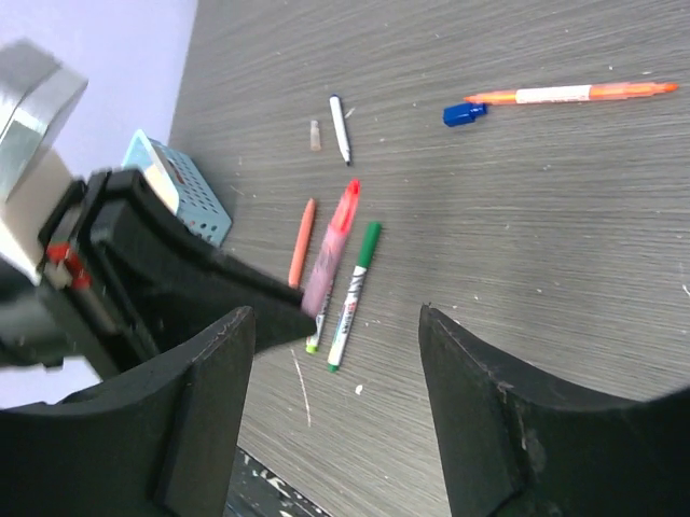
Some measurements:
1. When painting this scene from back to front, would the light green pen located at 372,234 be painted before the pink pen located at 325,269?
yes
2. Would taping a card over the left half of the image leave the blue basket located at 202,212 mostly uncovered?
no
